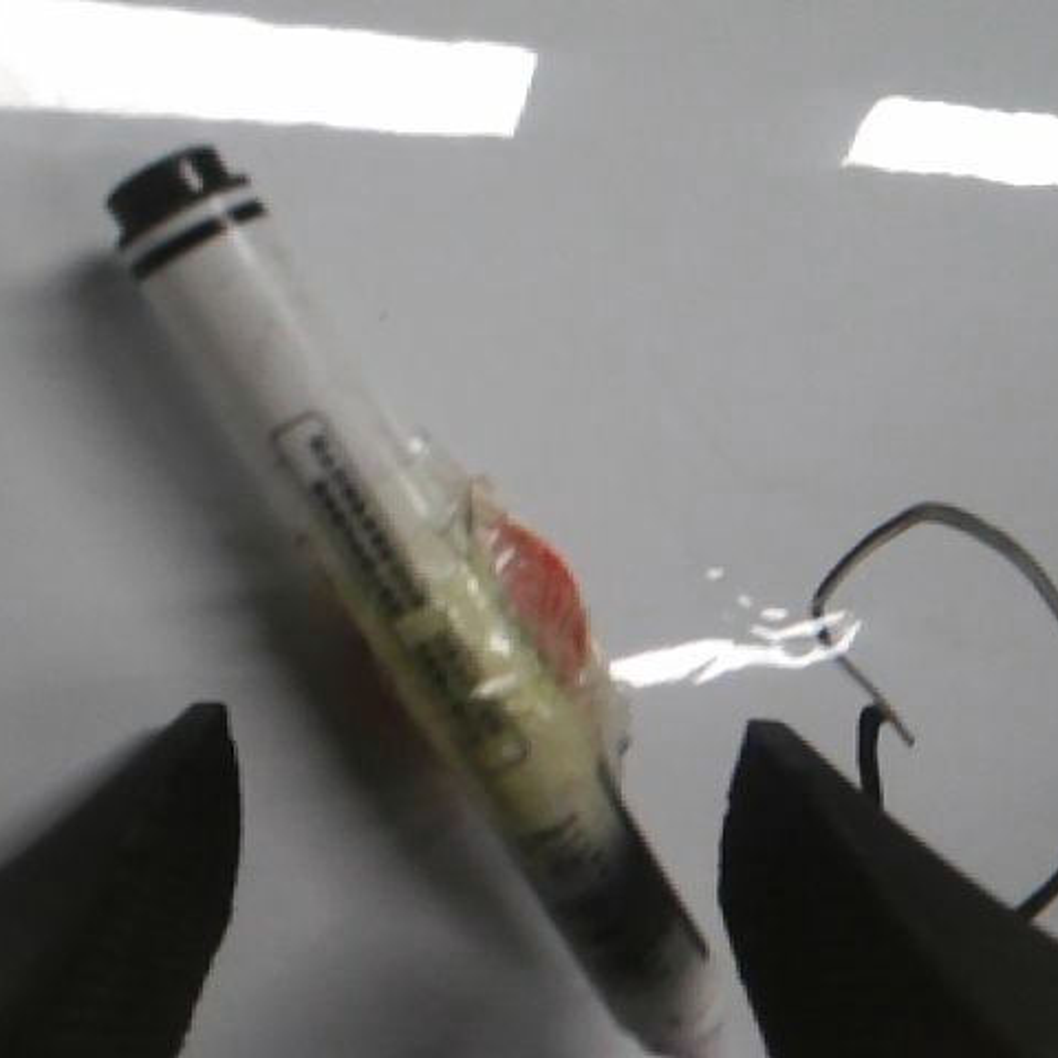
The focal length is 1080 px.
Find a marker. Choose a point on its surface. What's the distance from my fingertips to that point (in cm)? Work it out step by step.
Where the fingertips would meet: at (482, 793), depth ≈ 11.6 cm
Marker: at (463, 600), depth ≈ 11.8 cm
Forward = object depth - fingertip depth = 11.8 - 11.6 = 0.2 cm
Right of the fingertips ≈ -0.2 cm
Down from the fingertips ≈ -2.0 cm
Distance = sqrt(forward^2 + right^2 + down^2) = sqrt(0.2^2 + (-0.2)^2 + (-2.0)^2) = 2.0 cm
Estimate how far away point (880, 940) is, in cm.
8.0
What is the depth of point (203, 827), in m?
0.100
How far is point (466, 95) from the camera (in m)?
0.143
